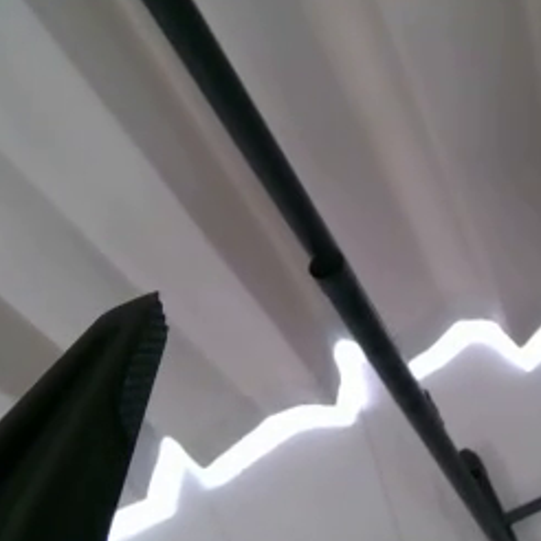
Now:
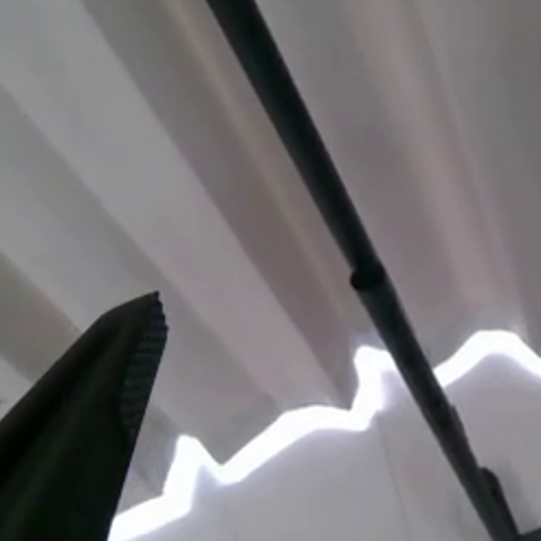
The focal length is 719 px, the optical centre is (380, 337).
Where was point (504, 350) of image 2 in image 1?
[484, 340]
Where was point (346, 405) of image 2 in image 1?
[331, 402]
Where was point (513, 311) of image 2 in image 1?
[491, 298]
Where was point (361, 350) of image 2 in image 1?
[339, 345]
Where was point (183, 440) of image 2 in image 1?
[166, 445]
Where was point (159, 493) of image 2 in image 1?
[143, 497]
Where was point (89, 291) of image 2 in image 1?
[63, 305]
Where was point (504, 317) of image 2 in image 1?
[482, 306]
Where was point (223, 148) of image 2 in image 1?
[187, 146]
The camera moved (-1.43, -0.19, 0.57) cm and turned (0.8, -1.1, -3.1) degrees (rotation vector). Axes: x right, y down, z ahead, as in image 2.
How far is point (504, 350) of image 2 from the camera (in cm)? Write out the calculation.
In image 1: (484, 340)
Lens distortion: small
Without the rotation = (484, 340) rotated by (-0.8, 1.1, 3.1) degrees = (498, 356)
Parallax in x = 498 - 504 = -6 px, too small to triangulate
Estimated depth ~ 122.9 cm
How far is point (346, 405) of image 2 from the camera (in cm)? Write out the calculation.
In image 1: (331, 402)
Lens distortion: small
Without the rotation = (331, 402) rotated by (-0.8, 1.1, 3.1) degrees = (341, 410)
Parallax in x = 341 - 346 = -5 px, too small to triangulate
Estimated depth ~ 124.1 cm
